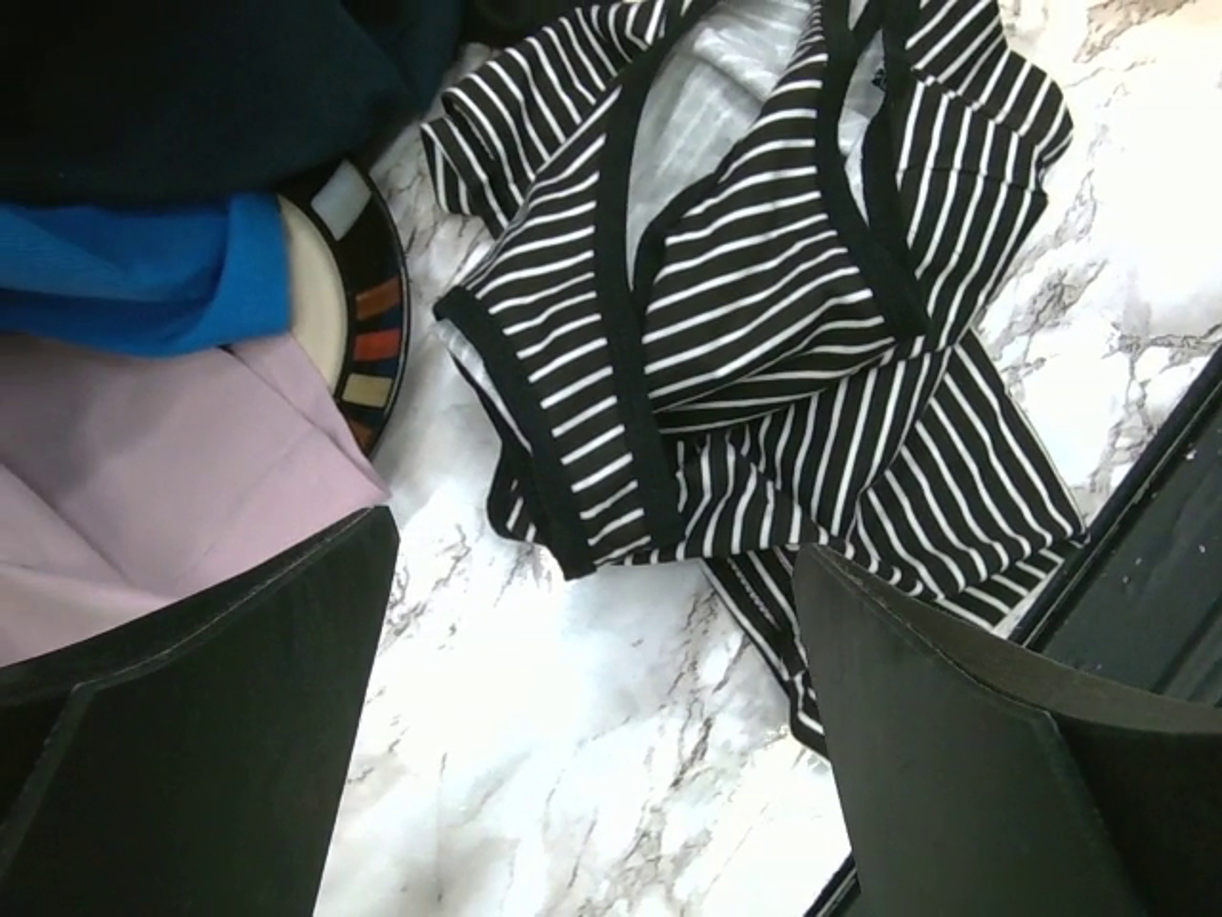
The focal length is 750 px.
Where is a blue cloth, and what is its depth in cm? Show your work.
Location: (176, 281)
Endpoints: (141, 211), (146, 356)
Span in pixels = √((146 − 141)² + (356 − 211)²) = 145 px
Actual span ≈ 5.8 cm
Depth = focal length × actual span / span in pixels = 750 × 5.8 / 145 = 30.0 cm
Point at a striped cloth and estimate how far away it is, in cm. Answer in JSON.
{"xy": [749, 392], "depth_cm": 27.1}
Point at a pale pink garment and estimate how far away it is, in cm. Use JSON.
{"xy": [159, 476], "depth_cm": 31.2}
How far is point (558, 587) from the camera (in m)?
0.307
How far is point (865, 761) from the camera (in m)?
0.105
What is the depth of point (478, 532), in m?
0.314
